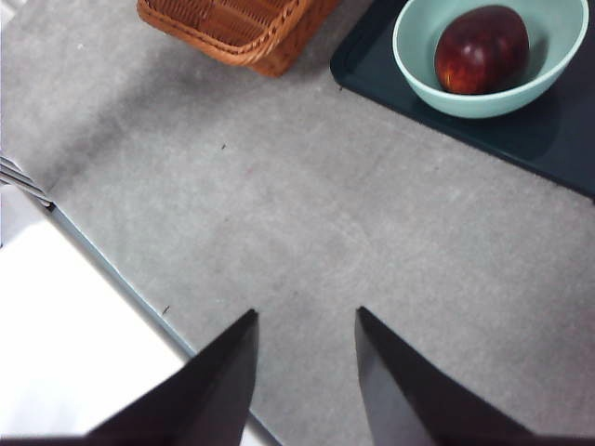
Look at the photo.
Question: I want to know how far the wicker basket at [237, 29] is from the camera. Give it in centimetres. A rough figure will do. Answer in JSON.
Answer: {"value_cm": 44}

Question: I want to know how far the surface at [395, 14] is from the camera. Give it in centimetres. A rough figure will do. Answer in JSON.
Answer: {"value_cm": 38}

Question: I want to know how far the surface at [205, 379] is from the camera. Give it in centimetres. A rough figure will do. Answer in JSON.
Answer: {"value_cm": 8}

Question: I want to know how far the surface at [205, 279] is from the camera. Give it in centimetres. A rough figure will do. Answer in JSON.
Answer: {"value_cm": 35}

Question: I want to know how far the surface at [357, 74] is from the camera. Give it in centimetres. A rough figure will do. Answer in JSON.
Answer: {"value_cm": 37}

